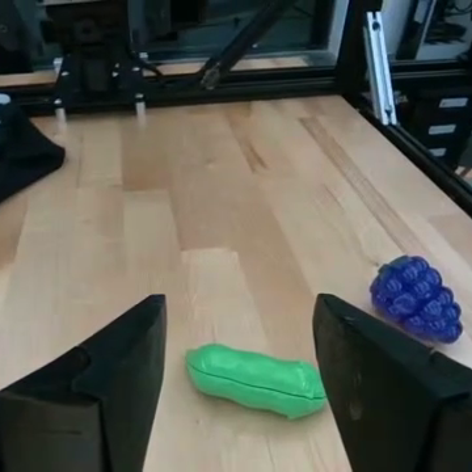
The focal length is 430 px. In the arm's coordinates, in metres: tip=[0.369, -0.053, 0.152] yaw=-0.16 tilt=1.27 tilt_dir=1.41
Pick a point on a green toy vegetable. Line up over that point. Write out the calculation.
Green toy vegetable: at (269, 384)
Spot straight below the gripper: below the image
Gap right in the image ≈ 0.028 m
Gap up in the image ≈ 0.067 m
Image right, in the arm's axes = (cos(yaw), sin(yaw)) = (cos(-0.16), sin(-0.16)) = (0.987, -0.159)
Image up, in the arm's axes = (-sin(yaw), cos(yaw)) = (0.159, 0.987)
Move = gap right * image right + gap up * image up = 0.028 * (0.987, -0.159) + 0.067 * (0.159, 0.987) = (0.038, 0.062) m
Target = tip + move = (0.369, -0.053) + (0.038, 0.062) = (0.407, 0.009) m
Length of the move = sqrt(0.038^2 + 0.062^2) = 0.073 m
Lined up to begin with (within 0.02 m)? 0.073 >= 0.02, so no
